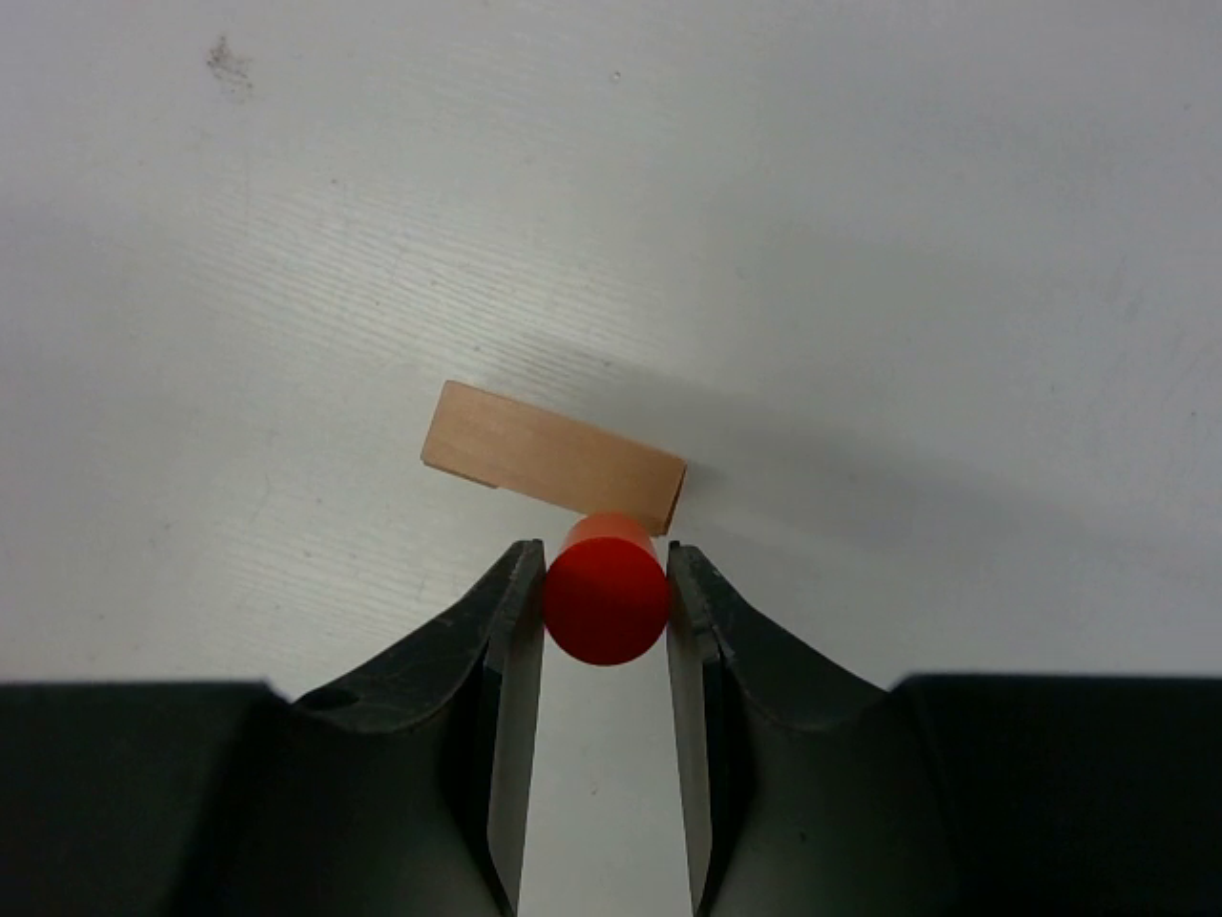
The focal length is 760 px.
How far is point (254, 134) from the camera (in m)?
0.27
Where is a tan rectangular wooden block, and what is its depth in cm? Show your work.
Position in the image: (493, 440)
Endpoints: (432, 420), (677, 499)
Size in pixels = √((677 - 432)² + (499 - 420)²) = 257 px
True size ≈ 7.5 cm
Distance from the camera = focal length · true size / size in pixels = 760 · 7.5 / 257 = 22.2 cm
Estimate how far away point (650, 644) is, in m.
0.14
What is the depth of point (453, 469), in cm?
22.0
